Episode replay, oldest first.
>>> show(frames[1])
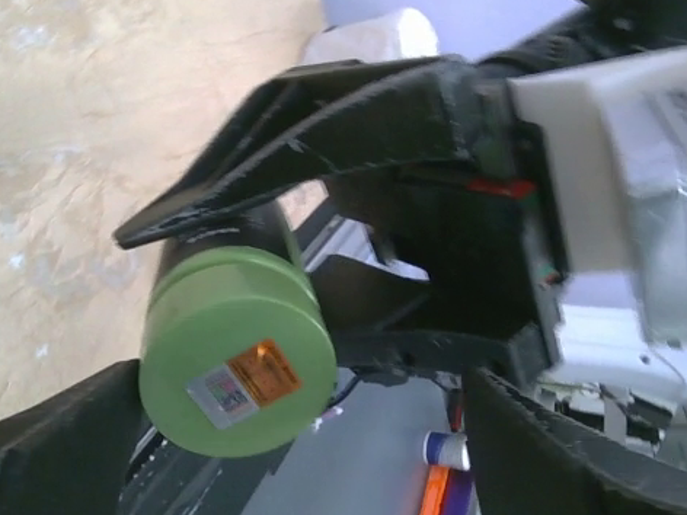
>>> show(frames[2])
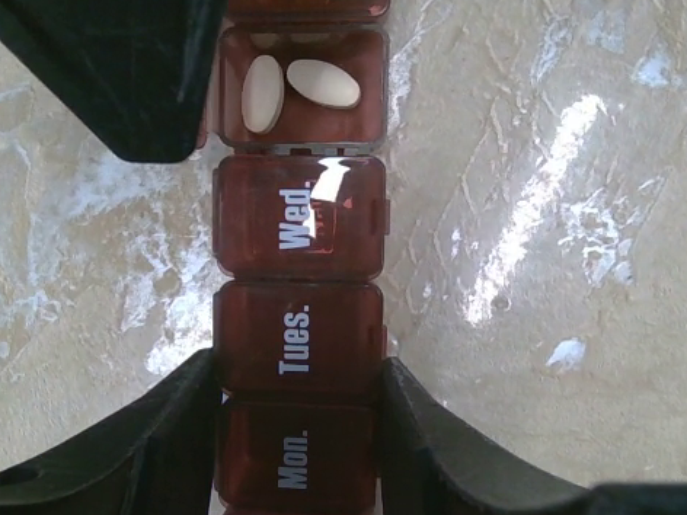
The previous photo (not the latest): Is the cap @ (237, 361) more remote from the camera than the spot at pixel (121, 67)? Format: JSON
{"value": false}
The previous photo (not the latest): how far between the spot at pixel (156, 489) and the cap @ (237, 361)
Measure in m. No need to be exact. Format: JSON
{"value_m": 0.30}
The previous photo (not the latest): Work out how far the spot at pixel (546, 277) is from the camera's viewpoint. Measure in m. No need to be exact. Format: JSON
{"value_m": 0.16}
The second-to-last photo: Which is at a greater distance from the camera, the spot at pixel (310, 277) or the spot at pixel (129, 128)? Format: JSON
{"value": "spot at pixel (129, 128)"}
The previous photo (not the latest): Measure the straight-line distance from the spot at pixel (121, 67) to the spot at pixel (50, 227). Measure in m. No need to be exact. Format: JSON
{"value_m": 0.12}
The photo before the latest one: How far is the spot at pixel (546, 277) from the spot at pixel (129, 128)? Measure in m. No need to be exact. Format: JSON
{"value_m": 0.31}
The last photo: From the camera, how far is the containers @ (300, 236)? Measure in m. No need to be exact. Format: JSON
{"value_m": 0.13}
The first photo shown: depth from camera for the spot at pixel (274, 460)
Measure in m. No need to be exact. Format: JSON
{"value_m": 0.51}
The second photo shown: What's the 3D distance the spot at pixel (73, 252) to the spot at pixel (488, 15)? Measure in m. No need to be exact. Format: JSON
{"value_m": 0.13}
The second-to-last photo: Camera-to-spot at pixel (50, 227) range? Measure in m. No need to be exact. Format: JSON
{"value_m": 0.33}
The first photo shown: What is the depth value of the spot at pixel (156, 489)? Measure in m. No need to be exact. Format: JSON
{"value_m": 0.39}
